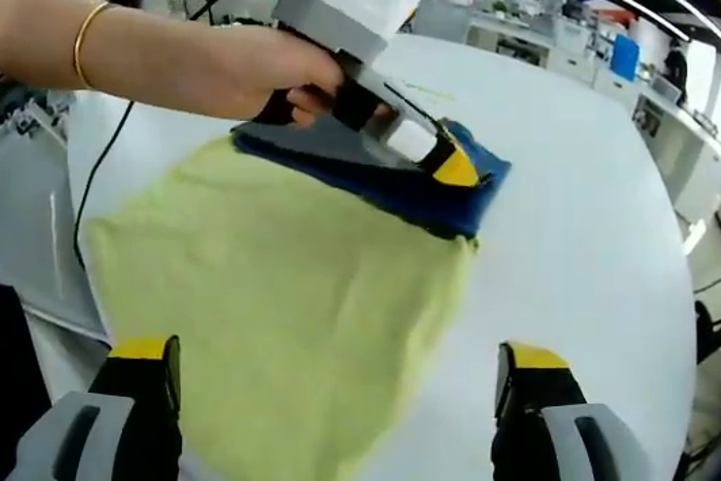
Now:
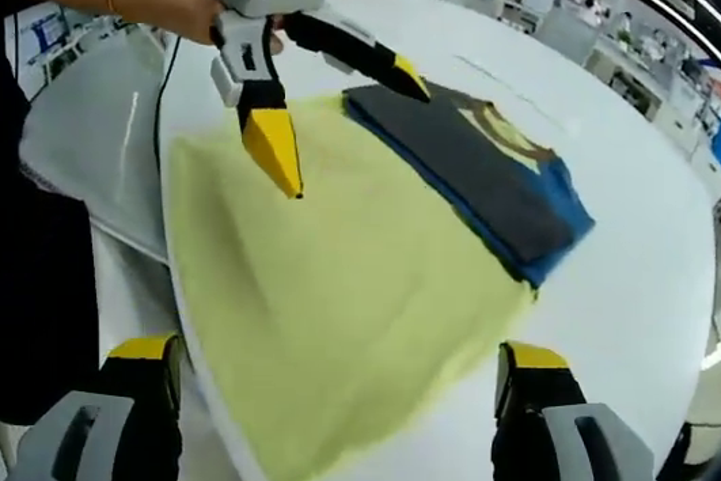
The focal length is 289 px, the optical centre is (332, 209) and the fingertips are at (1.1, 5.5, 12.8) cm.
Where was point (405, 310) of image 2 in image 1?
[345, 304]
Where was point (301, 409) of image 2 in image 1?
[277, 434]
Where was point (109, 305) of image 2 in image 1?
[54, 379]
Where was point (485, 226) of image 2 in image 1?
[399, 203]
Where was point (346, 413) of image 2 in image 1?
[327, 423]
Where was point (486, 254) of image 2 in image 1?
[409, 227]
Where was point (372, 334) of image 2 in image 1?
[322, 339]
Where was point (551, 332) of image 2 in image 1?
[506, 272]
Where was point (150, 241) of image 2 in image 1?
[83, 320]
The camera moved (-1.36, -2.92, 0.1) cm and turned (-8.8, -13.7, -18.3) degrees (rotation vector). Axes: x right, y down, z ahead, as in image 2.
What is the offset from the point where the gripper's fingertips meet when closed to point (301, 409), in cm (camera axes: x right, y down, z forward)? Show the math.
Match in image 1: (277, 434)
Lens distortion: large, but it has little effect on this depth
With the camera's turn undone = (277, 434) rotated by (8.8, 13.7, 18.3) degrees = (295, 349)
Disparity in y = 349 − 409 = -60 px
Pixels from centre = 349 − 209 = 140 px
Depth = (focal length × move down − pixels from centre × move ahead) ÷ disparity = (289 × (-2.92) − 140 × 0.1) ÷ (-60) = (-843.88 − 14) ÷ (-60) = -857.88 ÷ (-60) = 14.3 cm
Right of the camera ≈ -1.9 cm
Down from the camera ≈ 12.1 cm
From the fingertips = (right, down, depth) − fingertips = (-1.9, 12.1, 14.3) − (1.1, 5.5, 12.8) = (-3.0, 6.6, 1.5) cm
Would closing now pinch that exact spot? no
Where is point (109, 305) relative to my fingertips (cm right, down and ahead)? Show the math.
Match in image 1: (54, 379)
Lens distortion: too large to triangulate
Depth by eye ≈ 17.2 cm
Right of the camera ≈ -18.1 cm
Down from the camera ≈ 7.8 cm
From the fingertips = (right, down, depth) − fingertips = (-18.1, 7.8, 17.2) − (1.1, 5.5, 12.8) = (-19.2, 2.3, 4.4) cm
Would closing now pinch that exact spot? no
